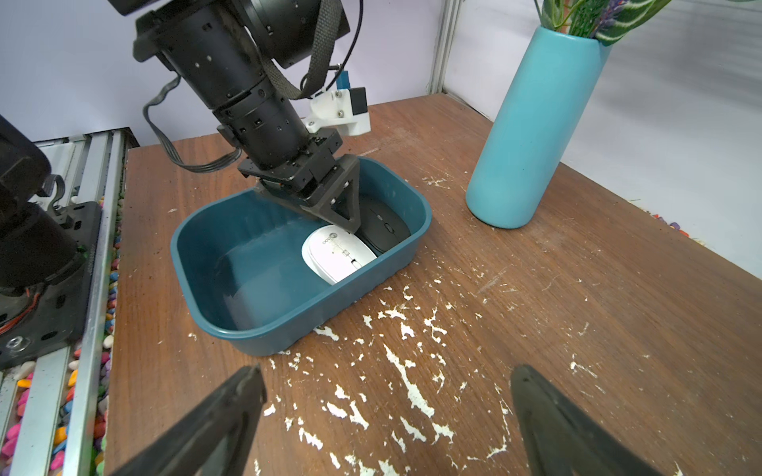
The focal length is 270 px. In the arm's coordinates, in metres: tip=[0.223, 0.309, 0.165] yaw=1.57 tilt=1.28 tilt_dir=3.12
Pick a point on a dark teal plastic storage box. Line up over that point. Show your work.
Dark teal plastic storage box: at (258, 300)
Where the gripper would land: (367, 464)
Offset right in the image ≈ -0.119 m
Offset up in the image ≈ 0.122 m
Image right, in the arm's axes = (cos(yaw), sin(yaw)) = (cos(1.57), sin(1.57)) = (0.001, 1.000)
Image up, in the arm's axes = (-sin(yaw), cos(yaw)) = (-1.000, 0.001)
Move = offset right * image right + offset up * image up = -0.119 * (0.001, 1.000) + 0.122 * (-1.000, 0.001) = (-0.122, -0.119) m
Goal = tip + move = (0.223, 0.309) + (-0.122, -0.119) = (0.101, 0.190) m
Length of the move = sqrt((-0.122)^2 + (-0.119)^2) = 0.170 m
Lined up to begin with (within 0.02 m)? 0.170 >= 0.02, so no
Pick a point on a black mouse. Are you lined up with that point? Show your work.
Black mouse: at (385, 230)
Where the gripper would land: (367, 464)
Offset right in the image ≈ 0.011 m
Offset up in the image ≈ 0.204 m
Image right, in the arm's axes = (cos(yaw), sin(yaw)) = (cos(1.57), sin(1.57)) = (0.001, 1.000)
Image up, in the arm's axes = (-sin(yaw), cos(yaw)) = (-1.000, 0.001)
Move = offset right * image right + offset up * image up = 0.011 * (0.001, 1.000) + 0.204 * (-1.000, 0.001) = (-0.204, 0.011) m
Goal = tip + move = (0.223, 0.309) + (-0.204, 0.011) = (0.019, 0.320) m
Length of the move = sqrt((-0.204)^2 + 0.011^2) = 0.204 m
Lined up (within 0.02 m)? 0.204 >= 0.02, so no
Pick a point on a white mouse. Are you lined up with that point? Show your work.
White mouse: at (334, 253)
Where the gripper would land: (367, 464)
Offset right in the image ≈ -0.044 m
Offset up in the image ≈ 0.160 m
Image right, in the arm's axes = (cos(yaw), sin(yaw)) = (cos(1.57), sin(1.57)) = (0.001, 1.000)
Image up, in the arm's axes = (-sin(yaw), cos(yaw)) = (-1.000, 0.001)
Move = offset right * image right + offset up * image up = -0.044 * (0.001, 1.000) + 0.160 * (-1.000, 0.001) = (-0.160, -0.044) m
Goal = tip + move = (0.223, 0.309) + (-0.160, -0.044) = (0.063, 0.265) m
Length of the move = sqrt((-0.160)^2 + (-0.044)^2) = 0.166 m
Lined up (within 0.02 m)? 0.166 >= 0.02, so no
